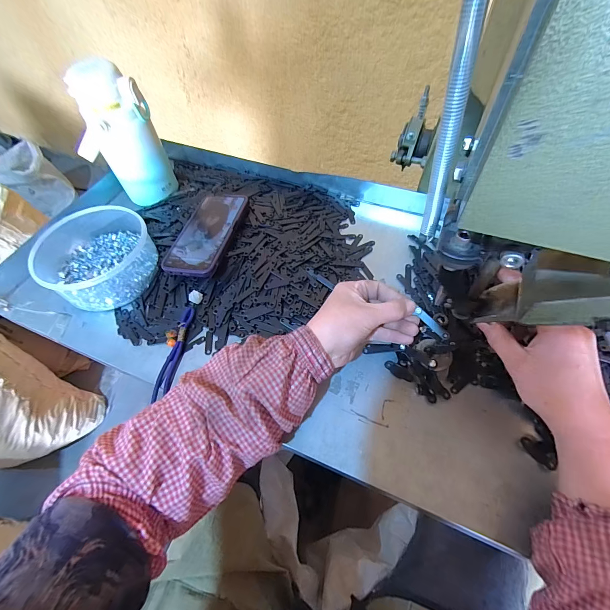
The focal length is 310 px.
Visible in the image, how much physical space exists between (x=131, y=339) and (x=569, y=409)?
1.540 feet

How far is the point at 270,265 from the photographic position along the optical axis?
43.3 cm

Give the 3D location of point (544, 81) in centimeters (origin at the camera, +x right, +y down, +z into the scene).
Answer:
(8.5, -8.0, 11.1)

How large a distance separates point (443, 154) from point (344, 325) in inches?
6.71

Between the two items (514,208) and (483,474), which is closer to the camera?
(514,208)

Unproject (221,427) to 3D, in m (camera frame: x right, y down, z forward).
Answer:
(-0.075, 0.110, 0.281)

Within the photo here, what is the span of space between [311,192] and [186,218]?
21.2 centimetres

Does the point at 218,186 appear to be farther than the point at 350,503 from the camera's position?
No

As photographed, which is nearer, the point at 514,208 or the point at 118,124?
the point at 514,208

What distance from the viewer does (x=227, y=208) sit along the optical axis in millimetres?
489

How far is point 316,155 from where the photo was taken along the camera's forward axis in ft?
4.376

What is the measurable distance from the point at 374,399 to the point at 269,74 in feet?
4.185

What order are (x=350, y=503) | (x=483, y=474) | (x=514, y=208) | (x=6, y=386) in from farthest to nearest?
(x=6, y=386), (x=350, y=503), (x=483, y=474), (x=514, y=208)

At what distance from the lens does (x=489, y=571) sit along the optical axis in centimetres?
40.2

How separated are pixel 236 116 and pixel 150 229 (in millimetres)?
1116

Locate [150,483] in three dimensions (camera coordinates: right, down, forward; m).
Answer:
(-0.125, 0.145, 0.252)

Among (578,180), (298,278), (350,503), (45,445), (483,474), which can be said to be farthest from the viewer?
(45,445)

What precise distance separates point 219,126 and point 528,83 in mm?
1590

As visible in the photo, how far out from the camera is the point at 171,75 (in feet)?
4.408

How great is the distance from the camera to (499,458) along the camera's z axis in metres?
0.311

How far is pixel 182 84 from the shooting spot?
135.0 cm

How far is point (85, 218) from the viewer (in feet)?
1.643

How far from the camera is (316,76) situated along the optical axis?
1.090 m
